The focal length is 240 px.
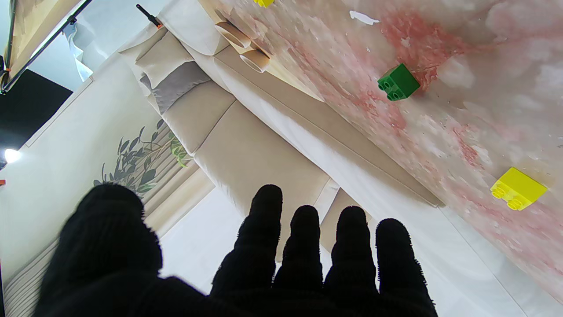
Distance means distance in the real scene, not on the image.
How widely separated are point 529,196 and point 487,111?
9.2 centimetres

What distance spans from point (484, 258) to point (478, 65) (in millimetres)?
399

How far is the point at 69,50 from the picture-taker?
2.203 metres

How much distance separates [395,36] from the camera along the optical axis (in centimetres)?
22.3

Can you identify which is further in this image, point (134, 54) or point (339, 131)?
point (134, 54)

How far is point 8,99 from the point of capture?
2060 mm

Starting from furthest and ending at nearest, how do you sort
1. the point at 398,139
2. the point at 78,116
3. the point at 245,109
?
the point at 78,116 → the point at 245,109 → the point at 398,139

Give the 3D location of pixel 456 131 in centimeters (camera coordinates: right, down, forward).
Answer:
(18.4, -3.3, 25.6)

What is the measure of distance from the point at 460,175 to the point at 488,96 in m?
0.164

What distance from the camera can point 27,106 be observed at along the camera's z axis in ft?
7.125

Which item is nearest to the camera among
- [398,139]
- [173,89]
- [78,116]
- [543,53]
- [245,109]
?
[543,53]

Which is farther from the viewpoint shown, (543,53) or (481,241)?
(481,241)

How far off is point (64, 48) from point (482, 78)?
3.140m

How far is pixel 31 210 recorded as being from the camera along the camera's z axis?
819 mm

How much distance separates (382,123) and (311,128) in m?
0.224

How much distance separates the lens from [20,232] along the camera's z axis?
800 millimetres

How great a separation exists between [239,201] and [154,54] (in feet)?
2.264

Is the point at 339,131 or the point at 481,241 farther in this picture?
the point at 339,131

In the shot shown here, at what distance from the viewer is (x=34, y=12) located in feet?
4.944

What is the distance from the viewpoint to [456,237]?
0.445m

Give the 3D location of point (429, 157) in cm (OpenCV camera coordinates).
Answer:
(21.3, -0.7, 35.2)

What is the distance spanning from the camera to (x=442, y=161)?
0.332 meters

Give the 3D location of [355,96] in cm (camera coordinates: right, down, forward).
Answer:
(12.0, -11.1, 40.5)
